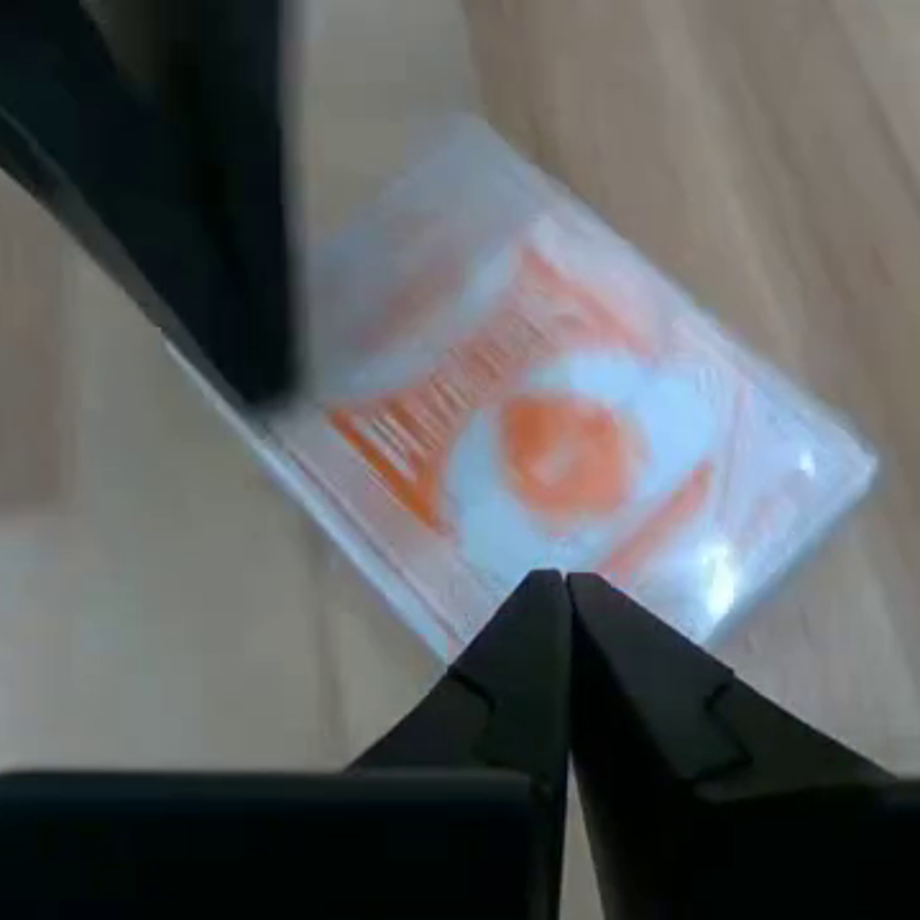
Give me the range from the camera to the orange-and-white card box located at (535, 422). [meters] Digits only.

0.145

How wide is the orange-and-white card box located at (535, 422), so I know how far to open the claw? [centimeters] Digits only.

10.2

